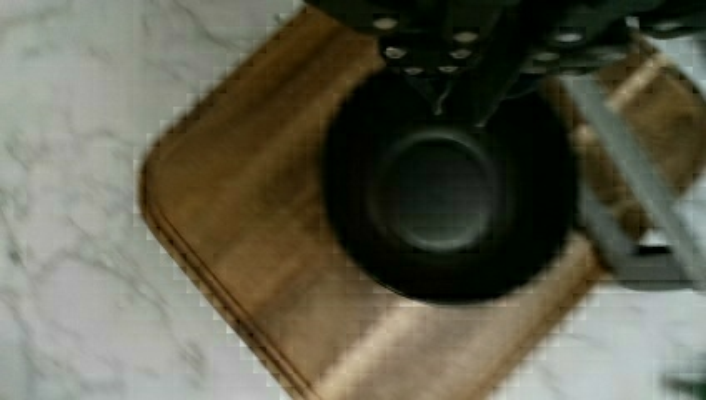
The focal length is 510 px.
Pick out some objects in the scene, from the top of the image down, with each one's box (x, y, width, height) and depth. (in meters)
- wooden cutting board: [142, 8, 564, 392], 0.404 m
- black bowl: [321, 72, 257, 231], 0.390 m

